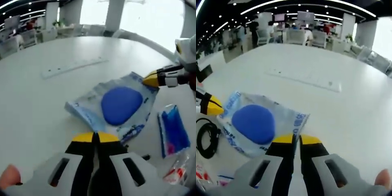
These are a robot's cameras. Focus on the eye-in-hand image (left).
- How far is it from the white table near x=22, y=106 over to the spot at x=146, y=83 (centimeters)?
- 32 centimeters.
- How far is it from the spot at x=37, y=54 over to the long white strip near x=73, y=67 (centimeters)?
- 29 centimeters.
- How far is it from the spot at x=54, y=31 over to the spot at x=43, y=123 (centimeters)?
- 298 centimeters.
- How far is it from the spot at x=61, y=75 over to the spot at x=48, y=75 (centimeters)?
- 5 centimeters.
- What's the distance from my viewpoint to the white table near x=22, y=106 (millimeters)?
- 150 millimeters.
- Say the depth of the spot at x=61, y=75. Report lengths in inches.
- 10 inches.
